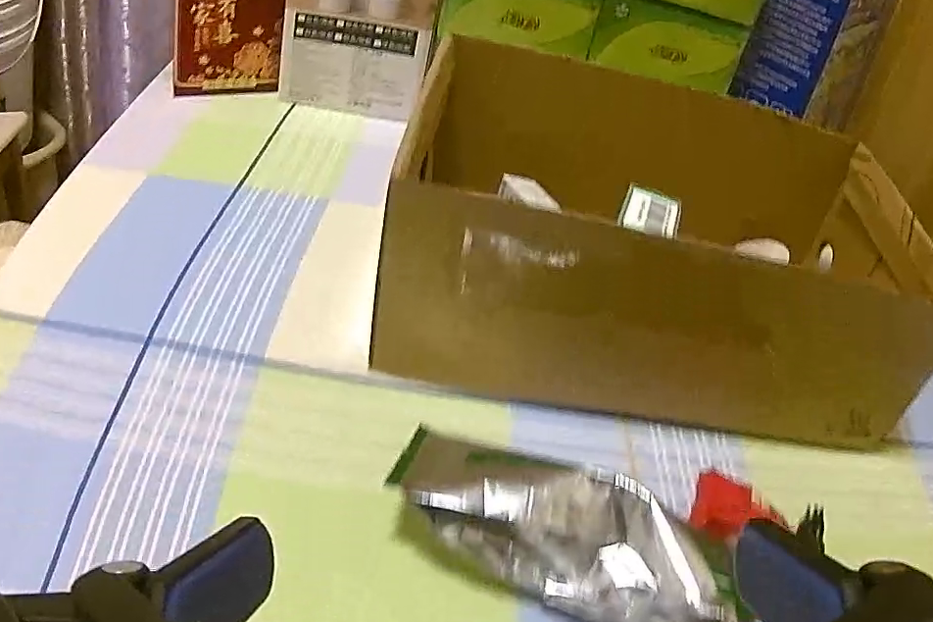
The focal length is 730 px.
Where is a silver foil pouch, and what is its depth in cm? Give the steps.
Pixel: (582, 541)
Opposite edges: (395, 466), (719, 592)
Size in pixels = sqrt((719 - 395)^2 + (592 - 466)^2) = 348 px
Actual size ≈ 15.8 cm
Depth = focal length * actual size / size in pixels = 730 * 15.8 / 348 = 33.1 cm
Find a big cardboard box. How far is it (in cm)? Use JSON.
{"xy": [501, 297], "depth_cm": 37.7}
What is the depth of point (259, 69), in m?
0.61
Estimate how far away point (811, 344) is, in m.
0.39
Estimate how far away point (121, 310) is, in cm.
40.9
